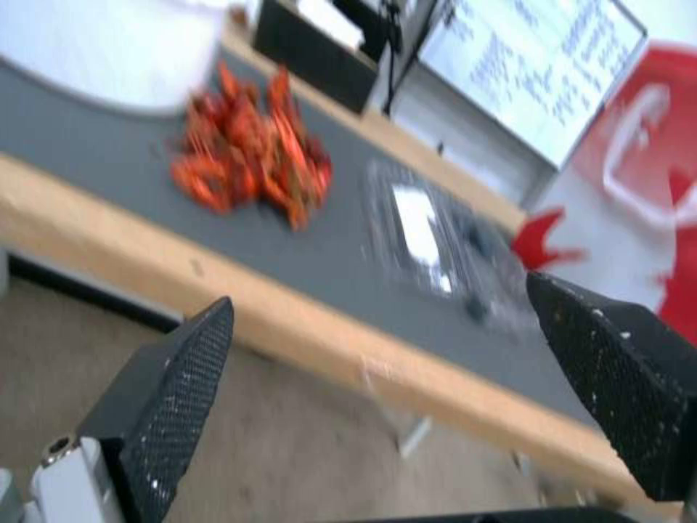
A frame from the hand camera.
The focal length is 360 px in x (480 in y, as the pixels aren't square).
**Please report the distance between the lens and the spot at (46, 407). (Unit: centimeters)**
That's 81.4 centimeters.

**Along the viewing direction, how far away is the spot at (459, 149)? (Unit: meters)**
Roughly 3.293 meters from the viewpoint.

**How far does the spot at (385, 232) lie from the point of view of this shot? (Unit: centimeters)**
About 41.8 centimeters from the camera.

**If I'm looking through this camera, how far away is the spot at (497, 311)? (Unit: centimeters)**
Approximately 41.2 centimeters.

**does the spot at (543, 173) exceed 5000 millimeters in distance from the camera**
no

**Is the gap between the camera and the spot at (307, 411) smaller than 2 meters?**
yes

